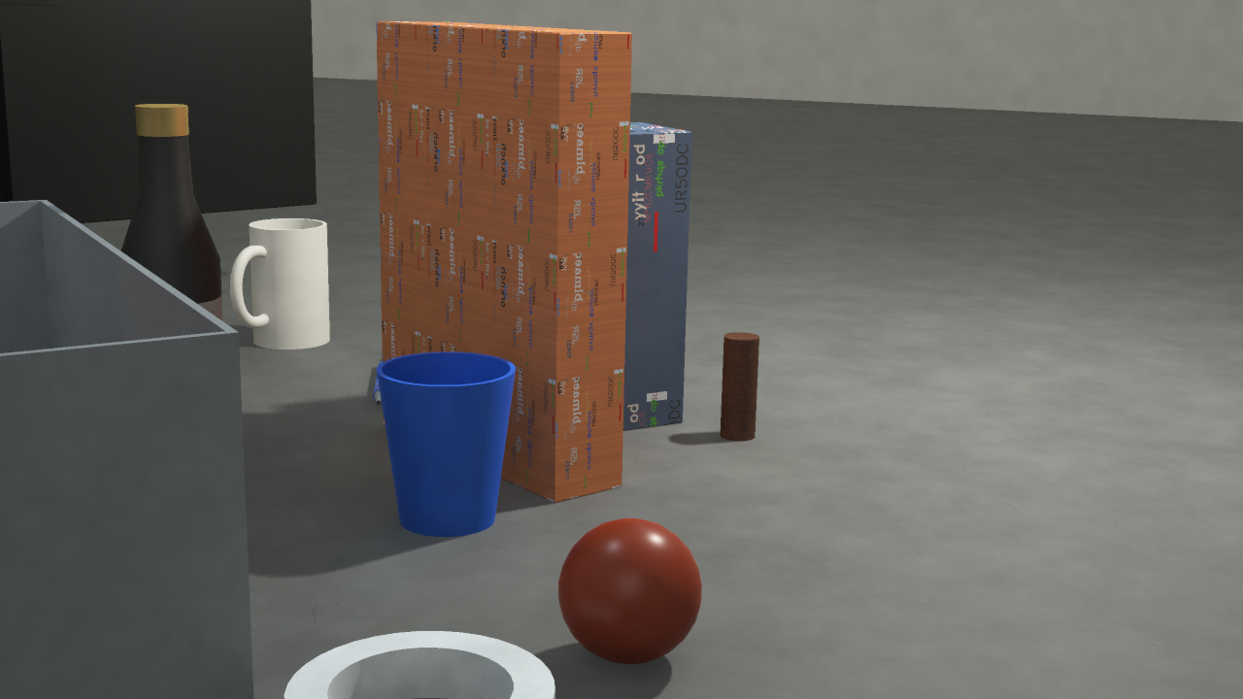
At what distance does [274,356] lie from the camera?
48.59 inches

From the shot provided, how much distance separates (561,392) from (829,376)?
38.6 cm

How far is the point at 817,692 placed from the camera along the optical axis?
26.16 inches

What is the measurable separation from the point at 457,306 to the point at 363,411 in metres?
0.171

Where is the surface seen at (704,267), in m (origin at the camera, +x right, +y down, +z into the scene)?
(0.094, -0.093, 1.671)

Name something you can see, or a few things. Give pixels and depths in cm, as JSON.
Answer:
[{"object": "cup", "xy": [446, 438], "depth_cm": 81.9}, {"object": "box", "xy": [513, 227], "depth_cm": 89.4}]

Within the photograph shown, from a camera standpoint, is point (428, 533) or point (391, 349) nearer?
point (428, 533)

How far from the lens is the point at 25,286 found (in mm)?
918

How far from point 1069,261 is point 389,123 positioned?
1.033m

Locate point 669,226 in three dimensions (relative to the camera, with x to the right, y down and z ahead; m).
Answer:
(0.033, -0.085, 1.029)

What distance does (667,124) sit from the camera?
340.1 cm

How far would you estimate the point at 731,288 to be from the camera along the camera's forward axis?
5.103ft

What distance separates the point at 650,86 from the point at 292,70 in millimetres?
3016

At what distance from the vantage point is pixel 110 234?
1.800 metres

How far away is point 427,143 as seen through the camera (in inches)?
37.62

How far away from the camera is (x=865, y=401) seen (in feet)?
3.736

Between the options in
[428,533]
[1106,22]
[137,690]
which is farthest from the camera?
[1106,22]

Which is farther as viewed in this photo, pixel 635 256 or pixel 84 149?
pixel 84 149
